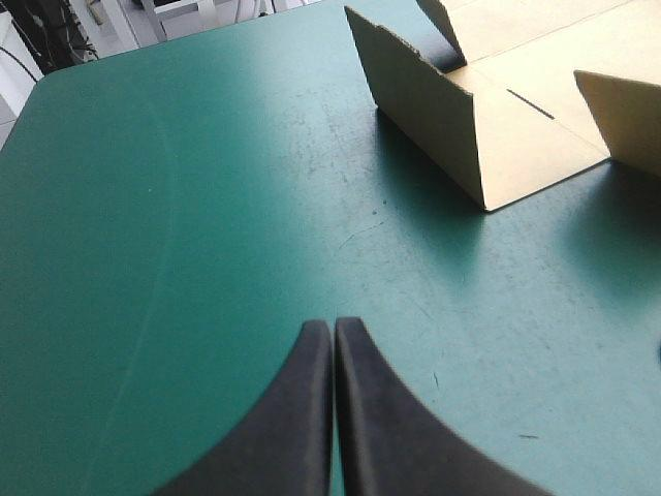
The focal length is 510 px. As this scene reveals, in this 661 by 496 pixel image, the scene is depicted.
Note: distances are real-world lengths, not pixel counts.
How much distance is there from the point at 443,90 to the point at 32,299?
1.085 feet

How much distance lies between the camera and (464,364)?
0.926 ft

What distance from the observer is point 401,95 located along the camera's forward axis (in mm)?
403

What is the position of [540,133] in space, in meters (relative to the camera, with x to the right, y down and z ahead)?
(0.171, -0.071, 0.410)

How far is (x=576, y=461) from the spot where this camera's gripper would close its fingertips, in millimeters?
182

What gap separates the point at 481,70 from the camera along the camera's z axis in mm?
496

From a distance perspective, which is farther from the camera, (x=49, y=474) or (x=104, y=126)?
(x=104, y=126)

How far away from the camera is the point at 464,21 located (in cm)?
57.6

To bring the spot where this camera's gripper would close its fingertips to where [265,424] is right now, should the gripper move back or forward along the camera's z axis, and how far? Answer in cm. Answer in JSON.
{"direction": "back", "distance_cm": 4.4}

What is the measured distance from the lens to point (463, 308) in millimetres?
308

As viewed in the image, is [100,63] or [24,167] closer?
[24,167]

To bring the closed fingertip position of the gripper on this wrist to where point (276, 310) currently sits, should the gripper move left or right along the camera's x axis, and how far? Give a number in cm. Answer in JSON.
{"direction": "left", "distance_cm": 3.4}

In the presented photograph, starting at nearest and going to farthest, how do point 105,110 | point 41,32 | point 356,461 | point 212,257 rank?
1. point 356,461
2. point 212,257
3. point 105,110
4. point 41,32

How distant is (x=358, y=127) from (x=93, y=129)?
0.30 meters

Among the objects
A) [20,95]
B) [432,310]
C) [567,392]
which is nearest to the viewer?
[567,392]

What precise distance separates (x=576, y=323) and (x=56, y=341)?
1.083 ft

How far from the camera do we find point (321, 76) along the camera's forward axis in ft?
1.80

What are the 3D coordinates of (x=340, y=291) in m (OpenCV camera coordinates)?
(0.009, 0.046, 0.334)

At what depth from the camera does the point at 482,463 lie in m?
0.06

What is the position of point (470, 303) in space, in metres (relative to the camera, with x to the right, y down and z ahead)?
(0.087, 0.049, 0.309)

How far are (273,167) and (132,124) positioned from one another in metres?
0.20

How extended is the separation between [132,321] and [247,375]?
0.328 ft

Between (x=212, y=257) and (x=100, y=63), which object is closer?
(x=212, y=257)

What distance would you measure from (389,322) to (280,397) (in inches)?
9.18

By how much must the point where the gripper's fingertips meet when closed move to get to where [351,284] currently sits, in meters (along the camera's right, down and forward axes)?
(0.015, 0.010, 0.217)

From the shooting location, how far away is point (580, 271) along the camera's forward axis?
1.023 ft

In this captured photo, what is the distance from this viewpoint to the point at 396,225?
1.207 feet
